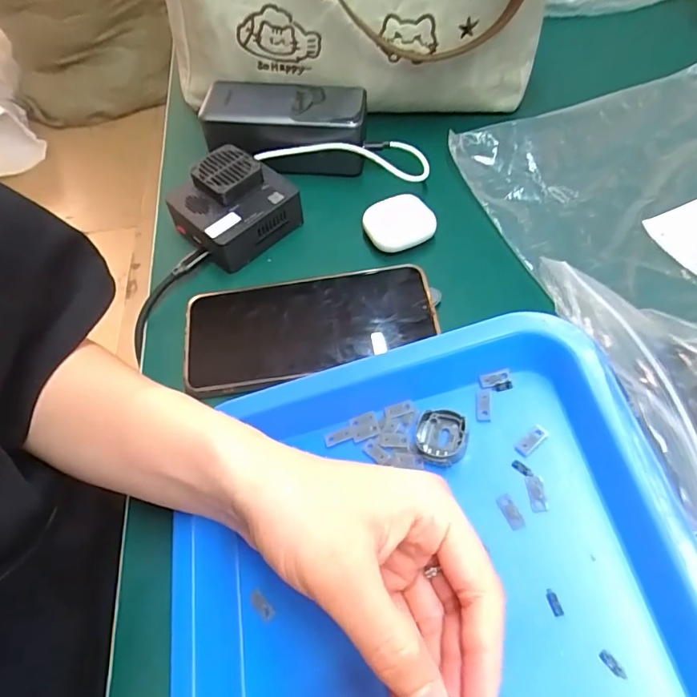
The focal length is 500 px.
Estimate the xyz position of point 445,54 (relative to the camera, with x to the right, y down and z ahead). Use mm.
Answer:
(79, -238, 404)

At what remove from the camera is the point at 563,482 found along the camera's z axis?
23.5 cm

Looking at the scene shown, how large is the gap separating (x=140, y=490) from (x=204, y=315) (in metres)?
0.134

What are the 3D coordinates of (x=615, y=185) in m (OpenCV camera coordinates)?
(0.218, -0.133, 0.408)

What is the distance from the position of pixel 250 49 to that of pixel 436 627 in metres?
0.430

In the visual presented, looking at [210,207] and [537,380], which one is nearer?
[537,380]

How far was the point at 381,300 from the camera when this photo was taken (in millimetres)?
339

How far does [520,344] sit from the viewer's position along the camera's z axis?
25.4 centimetres

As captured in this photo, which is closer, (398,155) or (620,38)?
(398,155)

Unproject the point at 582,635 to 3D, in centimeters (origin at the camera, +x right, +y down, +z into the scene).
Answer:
(9.6, 11.8, 20.5)

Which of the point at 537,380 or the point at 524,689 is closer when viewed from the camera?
the point at 524,689

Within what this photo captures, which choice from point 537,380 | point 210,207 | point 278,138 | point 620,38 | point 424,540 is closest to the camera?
point 424,540

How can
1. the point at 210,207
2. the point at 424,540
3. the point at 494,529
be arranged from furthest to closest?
the point at 210,207, the point at 494,529, the point at 424,540

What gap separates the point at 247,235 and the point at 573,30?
1.629 feet

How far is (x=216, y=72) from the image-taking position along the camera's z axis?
428mm

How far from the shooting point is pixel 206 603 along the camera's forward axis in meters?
0.251

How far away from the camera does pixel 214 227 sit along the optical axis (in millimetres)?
351

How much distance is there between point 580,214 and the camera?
1.294 feet

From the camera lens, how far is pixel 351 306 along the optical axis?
1.108 feet

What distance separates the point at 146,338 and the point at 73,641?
182 millimetres

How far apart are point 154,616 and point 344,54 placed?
1.388ft

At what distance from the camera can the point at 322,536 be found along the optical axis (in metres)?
0.174

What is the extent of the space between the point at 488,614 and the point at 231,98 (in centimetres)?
41.1
